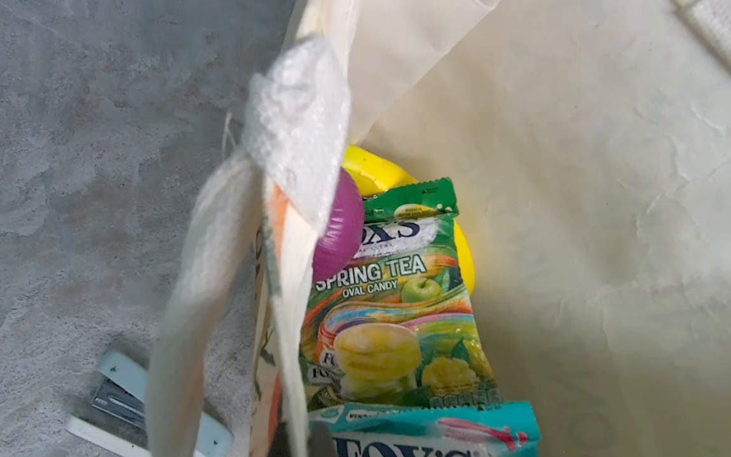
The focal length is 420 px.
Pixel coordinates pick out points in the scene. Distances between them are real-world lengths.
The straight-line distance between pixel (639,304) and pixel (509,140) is 4 inches.
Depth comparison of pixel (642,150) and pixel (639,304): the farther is pixel (639,304).
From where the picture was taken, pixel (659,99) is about 8 inches away.
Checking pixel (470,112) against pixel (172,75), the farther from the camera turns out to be pixel (172,75).
